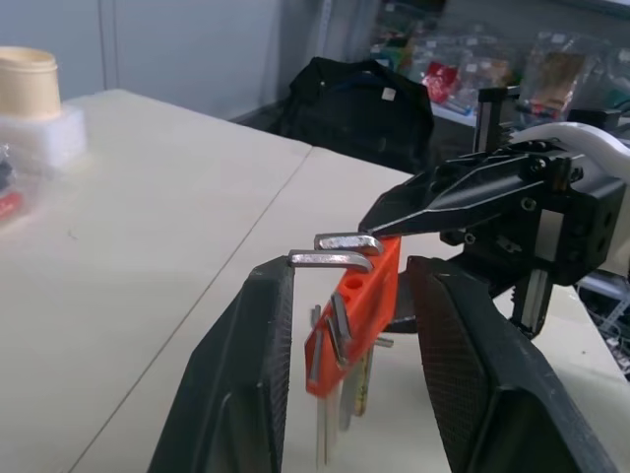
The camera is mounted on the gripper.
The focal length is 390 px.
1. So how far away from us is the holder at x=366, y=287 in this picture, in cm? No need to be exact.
10 cm from the camera.
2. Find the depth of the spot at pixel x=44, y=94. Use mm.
398 mm.
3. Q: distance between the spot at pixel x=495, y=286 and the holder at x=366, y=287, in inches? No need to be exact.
That's roughly 3 in.
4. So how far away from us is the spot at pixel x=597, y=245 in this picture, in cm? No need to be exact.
Depth: 14 cm.
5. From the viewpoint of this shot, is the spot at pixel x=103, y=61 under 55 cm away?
No.
